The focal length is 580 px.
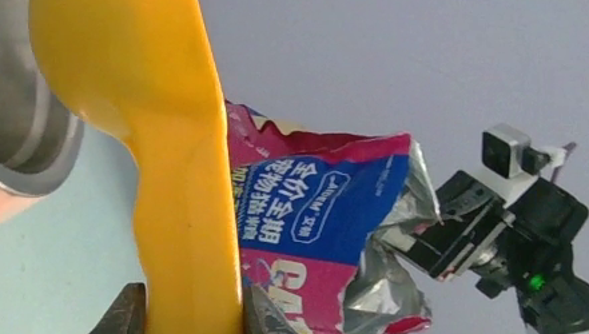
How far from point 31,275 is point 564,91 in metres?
0.92

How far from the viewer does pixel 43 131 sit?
20.9 cm

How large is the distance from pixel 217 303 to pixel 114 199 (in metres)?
0.33

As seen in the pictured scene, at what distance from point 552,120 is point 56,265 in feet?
2.89

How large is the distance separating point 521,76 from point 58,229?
850mm

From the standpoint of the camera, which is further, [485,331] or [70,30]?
[485,331]

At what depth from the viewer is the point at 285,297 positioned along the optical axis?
1.395 feet

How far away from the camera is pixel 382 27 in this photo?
0.97m

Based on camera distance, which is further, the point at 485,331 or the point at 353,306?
the point at 485,331

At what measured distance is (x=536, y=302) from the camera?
2.084 feet

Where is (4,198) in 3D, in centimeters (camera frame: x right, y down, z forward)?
(-8.1, 0.8, 15.0)

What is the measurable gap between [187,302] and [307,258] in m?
0.31

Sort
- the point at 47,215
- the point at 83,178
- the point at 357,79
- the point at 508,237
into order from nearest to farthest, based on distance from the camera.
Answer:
the point at 47,215 < the point at 83,178 < the point at 508,237 < the point at 357,79

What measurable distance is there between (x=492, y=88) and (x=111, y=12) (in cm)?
92.7

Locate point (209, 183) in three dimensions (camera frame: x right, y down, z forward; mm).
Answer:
(-19, 4, 127)

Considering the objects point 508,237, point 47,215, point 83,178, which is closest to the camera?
point 47,215

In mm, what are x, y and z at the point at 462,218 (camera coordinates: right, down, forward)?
(160, 51, 582)

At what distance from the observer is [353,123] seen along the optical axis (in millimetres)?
982

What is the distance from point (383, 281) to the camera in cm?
55.0

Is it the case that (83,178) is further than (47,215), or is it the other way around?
(83,178)

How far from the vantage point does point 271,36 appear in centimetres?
96.8

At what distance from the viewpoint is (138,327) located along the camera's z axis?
10.5 cm

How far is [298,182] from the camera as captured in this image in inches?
18.51
